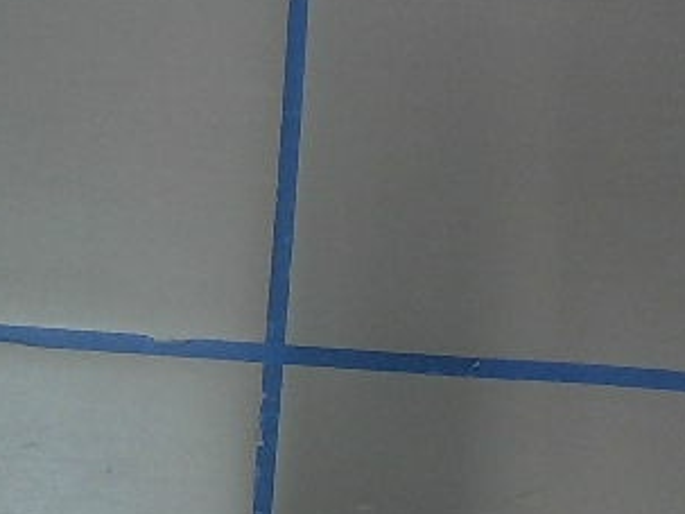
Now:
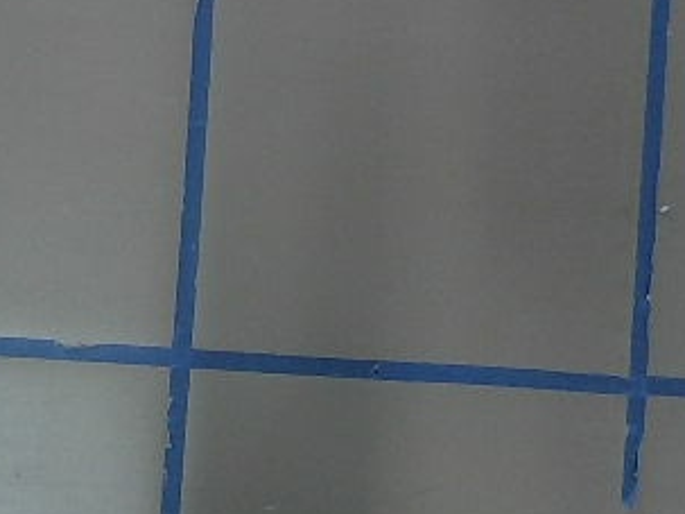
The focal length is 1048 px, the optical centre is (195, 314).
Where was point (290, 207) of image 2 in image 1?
[387, 199]
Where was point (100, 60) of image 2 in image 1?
[193, 49]
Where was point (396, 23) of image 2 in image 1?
[500, 7]
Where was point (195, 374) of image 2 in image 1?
[288, 370]
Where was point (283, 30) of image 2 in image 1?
[381, 16]
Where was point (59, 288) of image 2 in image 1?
[151, 282]
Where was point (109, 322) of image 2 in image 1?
[201, 317]
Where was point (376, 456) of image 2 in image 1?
[475, 456]
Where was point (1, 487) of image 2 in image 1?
[92, 483]
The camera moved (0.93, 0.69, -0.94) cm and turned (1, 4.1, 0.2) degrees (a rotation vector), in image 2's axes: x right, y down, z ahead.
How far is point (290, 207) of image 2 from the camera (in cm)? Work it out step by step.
In image 1: (387, 199)
Lens distortion: small
With the camera's turn undone = (387, 199) rotated by (-1, -4.1, -0.2) degrees = (310, 218)
Shift in x = 310 − 290 = 20 px
Pixels from centre = 310 − 195 = 115 px
Depth = (focal length × move right − pixels from centre × move ahead) / shift = (1048 × 0.93 − 115 × (-0.94)) / 20 = (974.64 − (-108.1)) / 20 = 1082.74 / 20 = 54.1 cm
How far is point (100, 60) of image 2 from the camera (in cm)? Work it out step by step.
In image 1: (193, 49)
Lens distortion: small
With the camera's turn undone = (193, 49) rotated by (-1, -4.1, -0.2) degrees = (117, 68)
Shift in x = 117 − 100 = 17 px
Pixels from centre = 117 − 195 = -78 px
Depth = (focal length × move right − pixels from centre × move ahead) / shift = (1048 × 0.93 − (-78) × (-0.94)) / 17 = (974.64 − 73.32) / 17 = 901.32 / 17 = 53.0 cm
